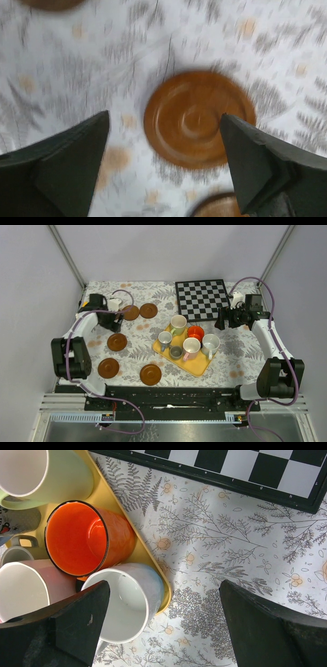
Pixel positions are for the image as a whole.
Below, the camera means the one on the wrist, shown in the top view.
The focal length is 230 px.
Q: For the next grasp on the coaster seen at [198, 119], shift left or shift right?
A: right
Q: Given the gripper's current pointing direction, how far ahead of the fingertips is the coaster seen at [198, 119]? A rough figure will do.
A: around 0.04 metres
